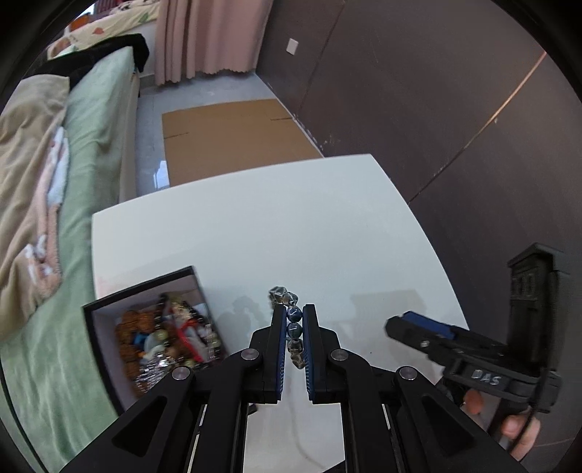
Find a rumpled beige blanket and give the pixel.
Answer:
(26, 174)

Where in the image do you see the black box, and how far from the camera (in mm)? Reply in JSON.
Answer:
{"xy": [108, 312], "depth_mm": 133}

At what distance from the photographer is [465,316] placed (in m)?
0.572

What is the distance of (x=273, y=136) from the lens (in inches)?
38.14

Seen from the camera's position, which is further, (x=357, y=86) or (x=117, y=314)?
(x=357, y=86)

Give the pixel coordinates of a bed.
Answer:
(91, 120)

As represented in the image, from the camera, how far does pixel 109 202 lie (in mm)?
299

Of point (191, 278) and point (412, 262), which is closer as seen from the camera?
point (191, 278)

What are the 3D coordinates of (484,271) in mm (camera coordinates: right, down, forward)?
(569, 54, 482)

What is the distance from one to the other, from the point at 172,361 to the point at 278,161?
90.2 centimetres

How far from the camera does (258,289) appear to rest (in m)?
0.219

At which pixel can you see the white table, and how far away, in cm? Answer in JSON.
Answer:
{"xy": [291, 237], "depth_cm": 25.3}

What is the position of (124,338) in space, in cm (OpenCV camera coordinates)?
(-14.4, 7.3, 14.2)

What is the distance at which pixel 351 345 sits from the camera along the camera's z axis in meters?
0.219

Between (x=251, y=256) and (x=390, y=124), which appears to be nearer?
(x=251, y=256)

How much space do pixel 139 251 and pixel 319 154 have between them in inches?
38.11

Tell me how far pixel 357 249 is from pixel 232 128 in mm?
964

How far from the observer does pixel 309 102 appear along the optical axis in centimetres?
92.6

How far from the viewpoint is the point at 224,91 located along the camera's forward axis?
1.067m

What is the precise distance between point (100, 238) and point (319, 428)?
0.313 m

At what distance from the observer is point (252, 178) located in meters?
0.272
